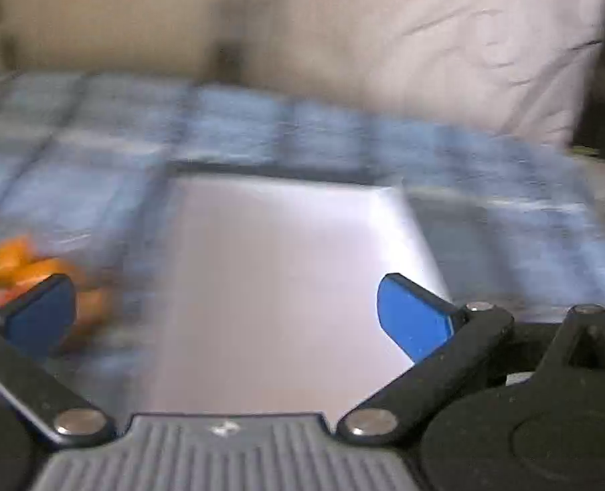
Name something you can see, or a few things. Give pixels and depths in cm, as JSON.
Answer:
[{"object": "white-lined box", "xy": [274, 282], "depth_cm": 34.1}, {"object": "fruits", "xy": [5, 262], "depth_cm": 28.5}]

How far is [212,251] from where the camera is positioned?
0.355 m

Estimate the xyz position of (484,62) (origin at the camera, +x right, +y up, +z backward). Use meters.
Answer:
(0.264, 0.243, -0.634)

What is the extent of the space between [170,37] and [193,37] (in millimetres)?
30

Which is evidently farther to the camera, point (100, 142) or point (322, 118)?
point (322, 118)

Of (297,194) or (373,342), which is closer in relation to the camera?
(373,342)

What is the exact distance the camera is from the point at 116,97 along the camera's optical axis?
0.503m

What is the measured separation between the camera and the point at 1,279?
28.5cm

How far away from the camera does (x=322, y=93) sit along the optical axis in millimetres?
682

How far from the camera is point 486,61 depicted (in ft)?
2.074

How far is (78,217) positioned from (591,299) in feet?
1.408

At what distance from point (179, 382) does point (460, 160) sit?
1.250 feet

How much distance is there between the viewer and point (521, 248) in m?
0.415

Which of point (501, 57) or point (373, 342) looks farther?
point (501, 57)

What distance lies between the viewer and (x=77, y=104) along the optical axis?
489mm

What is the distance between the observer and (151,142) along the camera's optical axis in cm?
46.8

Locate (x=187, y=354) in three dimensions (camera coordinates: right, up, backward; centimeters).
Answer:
(-6.5, -6.6, -28.3)

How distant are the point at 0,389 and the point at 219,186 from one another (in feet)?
1.105
